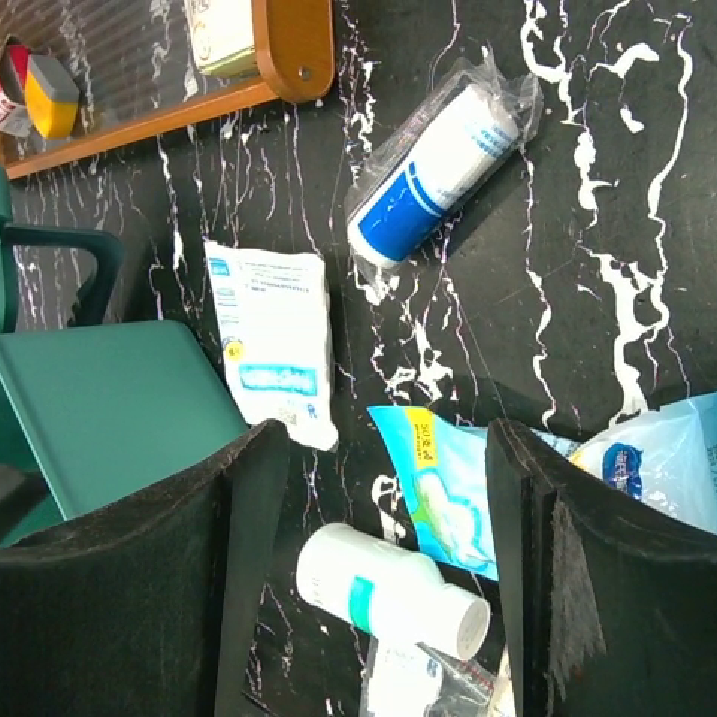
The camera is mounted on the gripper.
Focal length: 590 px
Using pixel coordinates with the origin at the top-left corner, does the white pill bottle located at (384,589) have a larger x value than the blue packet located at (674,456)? no
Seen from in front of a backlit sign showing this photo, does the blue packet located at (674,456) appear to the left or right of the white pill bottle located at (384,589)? right
